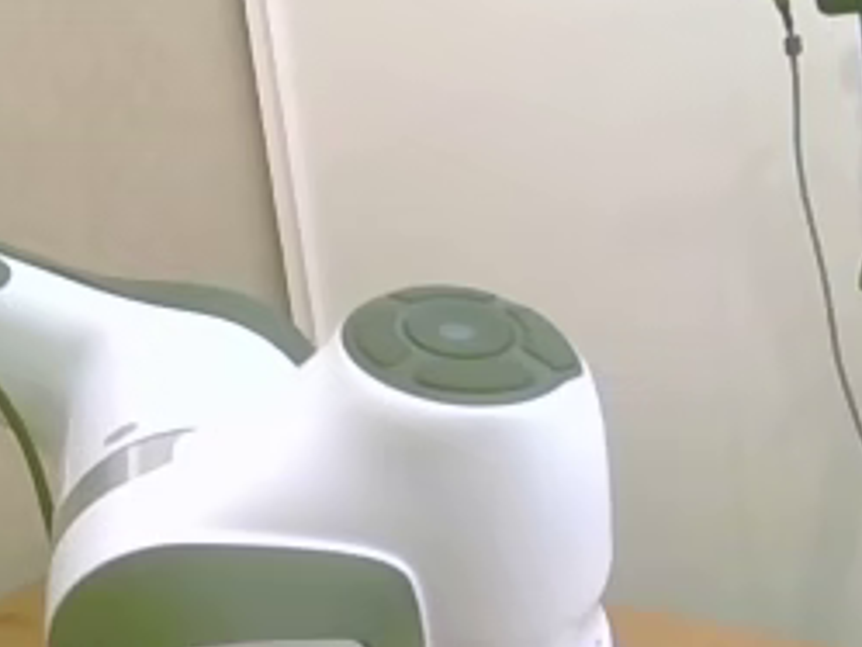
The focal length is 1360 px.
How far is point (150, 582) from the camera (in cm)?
37.1
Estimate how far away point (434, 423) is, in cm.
37.1
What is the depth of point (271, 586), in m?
0.372
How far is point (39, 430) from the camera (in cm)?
47.9
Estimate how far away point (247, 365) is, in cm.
45.4
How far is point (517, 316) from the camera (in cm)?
39.5
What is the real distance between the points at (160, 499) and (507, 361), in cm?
10.5
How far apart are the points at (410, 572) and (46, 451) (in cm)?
16.0
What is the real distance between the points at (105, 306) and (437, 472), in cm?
15.3
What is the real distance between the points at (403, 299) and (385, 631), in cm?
9.6
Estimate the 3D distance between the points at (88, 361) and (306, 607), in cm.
13.9
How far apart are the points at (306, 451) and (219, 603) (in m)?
0.048
